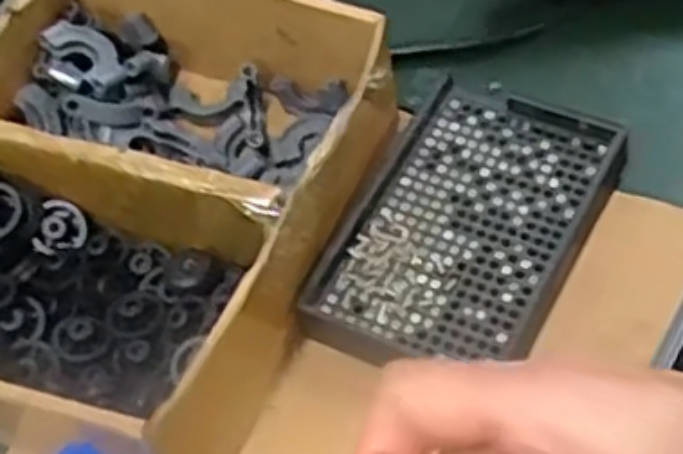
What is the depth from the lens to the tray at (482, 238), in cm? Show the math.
Edge pixels: (518, 98), (380, 363)
Real size parallel to the image plane: about 12.5 cm
Size in the image = sqrt((518 - 380)^2 + (363 - 98)^2) = 299 px
Focal length: about 1020 px
Depth = focal length * real size / size in the image = 1020 * 12.5 / 299 = 42.6 cm
